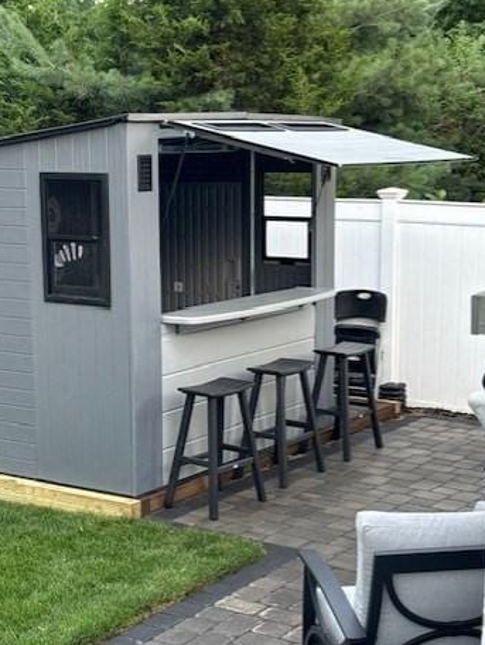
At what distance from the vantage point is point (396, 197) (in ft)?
31.5

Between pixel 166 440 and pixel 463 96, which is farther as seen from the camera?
pixel 463 96

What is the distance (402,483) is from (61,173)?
296cm

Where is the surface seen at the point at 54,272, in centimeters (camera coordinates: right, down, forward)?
(-114, -30, 689)

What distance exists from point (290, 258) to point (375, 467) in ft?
5.86

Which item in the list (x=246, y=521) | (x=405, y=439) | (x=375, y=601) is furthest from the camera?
(x=405, y=439)

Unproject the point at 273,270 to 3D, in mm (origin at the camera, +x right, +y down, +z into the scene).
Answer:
(241, -399, 8832)

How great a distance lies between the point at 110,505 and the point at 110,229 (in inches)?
63.8

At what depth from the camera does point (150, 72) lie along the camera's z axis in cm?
1299

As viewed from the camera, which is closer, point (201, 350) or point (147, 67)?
point (201, 350)

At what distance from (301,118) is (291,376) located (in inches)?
72.7

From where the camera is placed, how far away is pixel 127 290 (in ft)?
21.6

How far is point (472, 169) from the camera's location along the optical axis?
53.2 ft

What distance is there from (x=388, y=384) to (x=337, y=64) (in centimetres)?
474

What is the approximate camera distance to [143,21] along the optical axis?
12.9 metres

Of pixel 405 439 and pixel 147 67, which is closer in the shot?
pixel 405 439

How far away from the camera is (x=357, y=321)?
959cm

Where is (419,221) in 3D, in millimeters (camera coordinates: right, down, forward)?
(1455, -831, 9428)

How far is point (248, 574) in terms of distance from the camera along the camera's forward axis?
5755 mm

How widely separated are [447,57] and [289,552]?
10183 mm

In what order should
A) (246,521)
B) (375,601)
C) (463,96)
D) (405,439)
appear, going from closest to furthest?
(375,601)
(246,521)
(405,439)
(463,96)

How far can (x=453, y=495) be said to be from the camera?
23.6 ft

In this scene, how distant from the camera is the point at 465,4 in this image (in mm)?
20051
